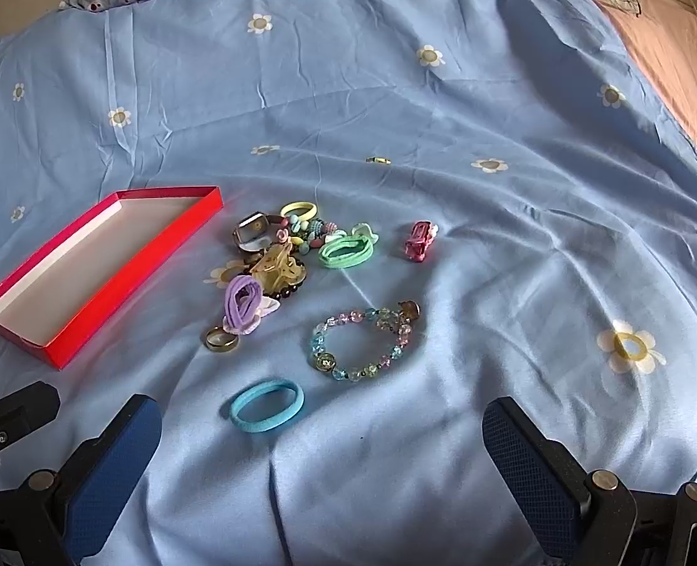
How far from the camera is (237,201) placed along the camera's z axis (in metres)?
0.446

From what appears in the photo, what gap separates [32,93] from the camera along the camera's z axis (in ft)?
1.817

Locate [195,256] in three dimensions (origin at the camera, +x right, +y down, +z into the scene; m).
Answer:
(-0.154, -0.027, 0.367)

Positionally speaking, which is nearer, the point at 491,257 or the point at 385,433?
the point at 385,433

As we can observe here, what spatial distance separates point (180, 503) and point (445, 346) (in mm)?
176

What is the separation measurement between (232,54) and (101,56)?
28.5cm

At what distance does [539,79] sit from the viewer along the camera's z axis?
1.783 feet

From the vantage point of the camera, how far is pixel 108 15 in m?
0.544

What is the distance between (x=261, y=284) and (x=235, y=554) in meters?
0.194

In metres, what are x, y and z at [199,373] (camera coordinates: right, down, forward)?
(-0.092, 0.057, 0.223)

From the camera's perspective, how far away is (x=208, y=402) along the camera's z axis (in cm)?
20.4

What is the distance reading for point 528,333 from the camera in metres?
0.223

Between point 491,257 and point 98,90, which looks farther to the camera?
point 98,90

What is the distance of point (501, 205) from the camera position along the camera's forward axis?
1.101 ft

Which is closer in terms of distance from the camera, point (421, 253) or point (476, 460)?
point (476, 460)

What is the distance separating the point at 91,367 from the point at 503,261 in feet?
1.077

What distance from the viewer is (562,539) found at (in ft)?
0.196
